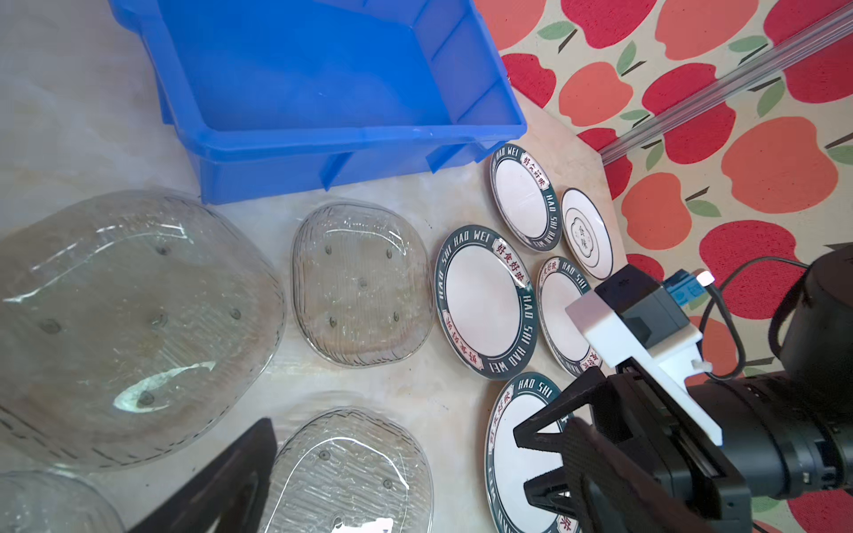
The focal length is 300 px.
Sliding the blue plastic bin located at (312, 93) over to the lettered plate located at (484, 287) would move it in the image in this vertical direction: down.
Decreasing the gripper's distance from the blue plastic bin located at (312, 93) requires a lateral move to the left.
Relative to the lettered plate located at (484, 287), the gripper is on the left.
